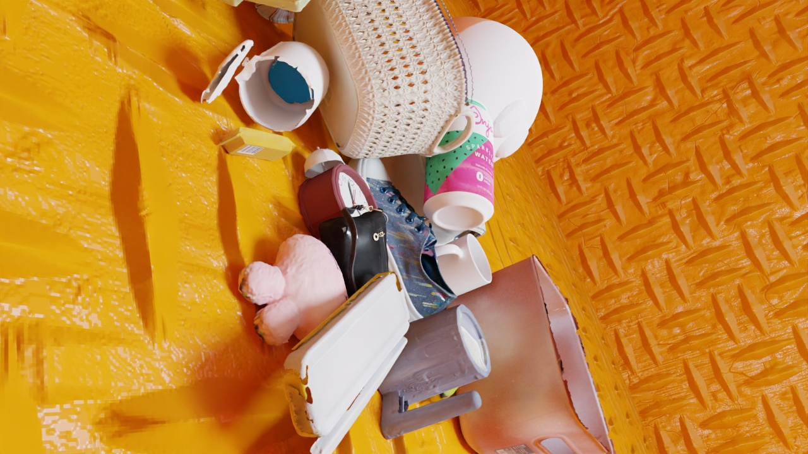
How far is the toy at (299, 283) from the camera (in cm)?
49.2
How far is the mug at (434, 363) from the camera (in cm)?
59.7
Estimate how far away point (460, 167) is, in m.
0.716
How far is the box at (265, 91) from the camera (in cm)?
57.2
